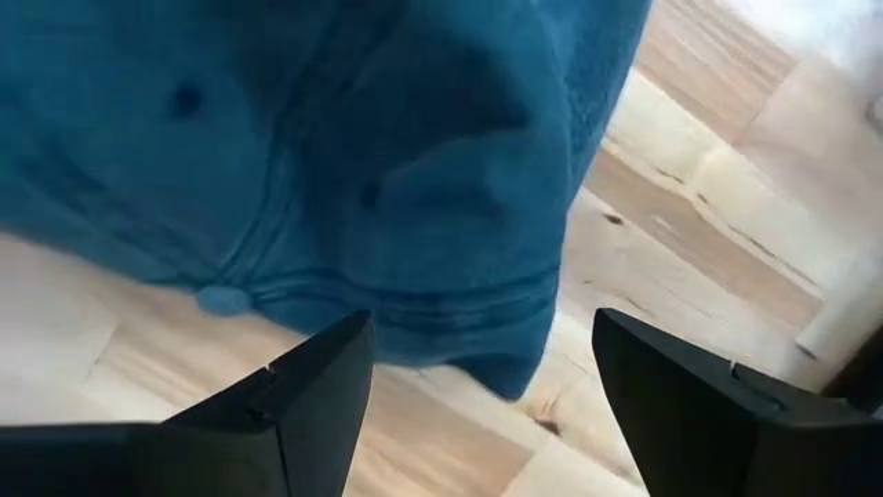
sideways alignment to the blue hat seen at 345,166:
Left 4.1 centimetres
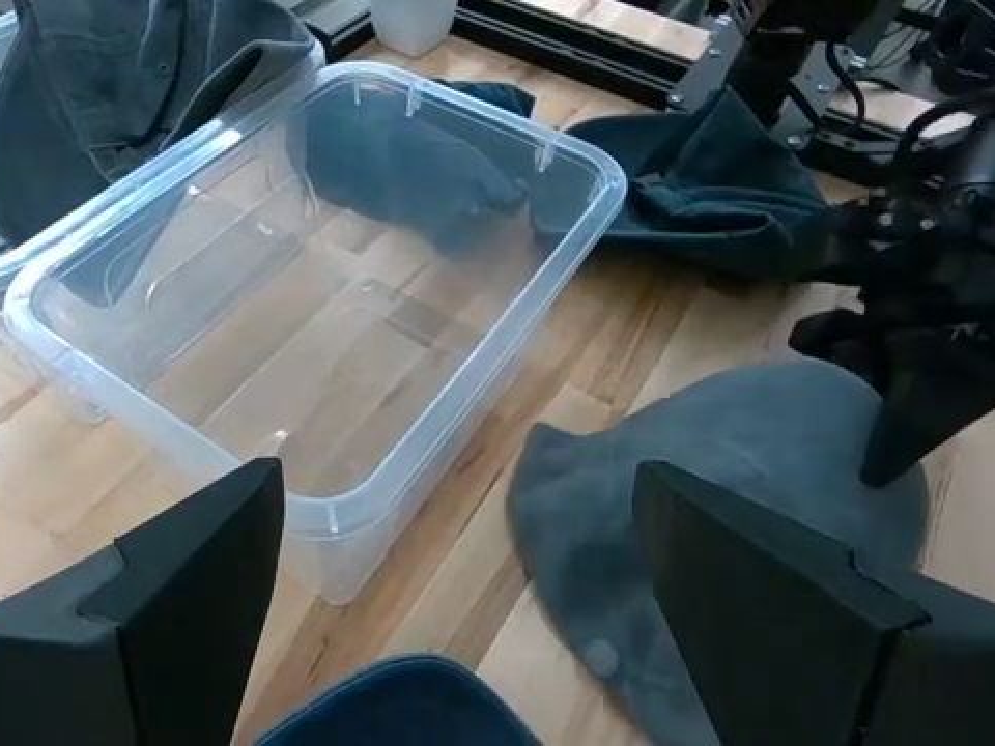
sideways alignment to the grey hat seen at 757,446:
Right 17.3 centimetres
